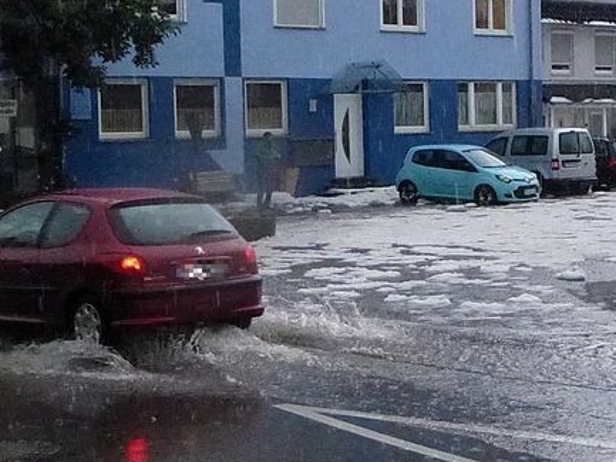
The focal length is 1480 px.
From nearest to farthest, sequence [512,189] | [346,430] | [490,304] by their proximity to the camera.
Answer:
[346,430] → [490,304] → [512,189]

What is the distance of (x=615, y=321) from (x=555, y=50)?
40.4 meters

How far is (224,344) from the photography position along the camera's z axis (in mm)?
13365

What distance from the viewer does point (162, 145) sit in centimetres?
3588

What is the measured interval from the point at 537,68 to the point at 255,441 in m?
35.9

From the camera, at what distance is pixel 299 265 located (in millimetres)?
20629

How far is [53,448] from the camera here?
919 centimetres

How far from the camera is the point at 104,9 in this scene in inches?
1184

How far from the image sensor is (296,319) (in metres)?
15.0

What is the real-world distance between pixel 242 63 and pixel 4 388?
86.4ft

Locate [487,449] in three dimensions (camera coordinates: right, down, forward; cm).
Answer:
(108, 132, 894)

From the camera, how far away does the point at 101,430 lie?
32.0ft

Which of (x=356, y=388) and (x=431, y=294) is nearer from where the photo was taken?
(x=356, y=388)

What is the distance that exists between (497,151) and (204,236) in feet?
82.9

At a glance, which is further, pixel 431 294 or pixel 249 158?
pixel 249 158

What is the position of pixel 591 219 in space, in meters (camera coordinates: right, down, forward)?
(5.51, -0.22, 28.58)

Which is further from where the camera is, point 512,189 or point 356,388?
point 512,189

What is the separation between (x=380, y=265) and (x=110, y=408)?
10.3 meters

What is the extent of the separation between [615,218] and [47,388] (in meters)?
19.2

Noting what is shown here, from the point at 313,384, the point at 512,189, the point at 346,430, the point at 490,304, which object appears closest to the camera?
the point at 346,430

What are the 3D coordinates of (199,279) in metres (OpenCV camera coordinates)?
(-0.91, 0.41, 12.84)

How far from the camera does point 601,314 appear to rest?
15237mm

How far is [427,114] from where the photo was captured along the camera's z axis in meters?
41.1
